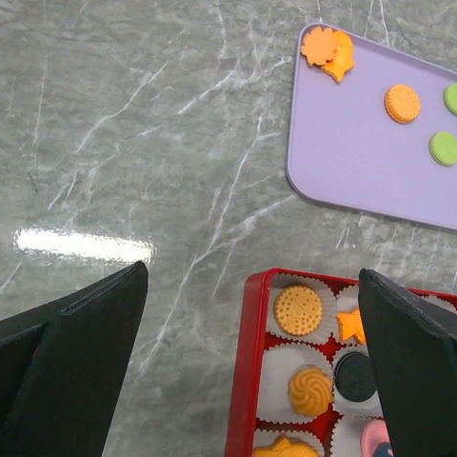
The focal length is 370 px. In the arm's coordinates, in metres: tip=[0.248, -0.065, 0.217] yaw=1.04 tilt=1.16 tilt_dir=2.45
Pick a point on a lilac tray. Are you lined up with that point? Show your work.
Lilac tray: at (355, 159)
Going straight down, the gripper lands at: (181, 302)
Error right in the image: about 0.185 m
Error up in the image: about 0.167 m
Image right, in the arm's axes = (cos(yaw), sin(yaw)) = (cos(1.04), sin(1.04)) = (0.506, 0.862)
Image up, in the arm's axes = (-sin(yaw), cos(yaw)) = (-0.862, 0.506)
Move = error right * image right + error up * image up = 0.185 * (0.506, 0.862) + 0.167 * (-0.862, 0.506) = (-0.050, 0.244) m
Goal = tip + move = (0.248, -0.065) + (-0.050, 0.244) = (0.198, 0.179) m
Length of the move = sqrt((-0.050)^2 + 0.244^2) = 0.249 m
Lined up (within 0.02 m)? 0.249 >= 0.02, so no
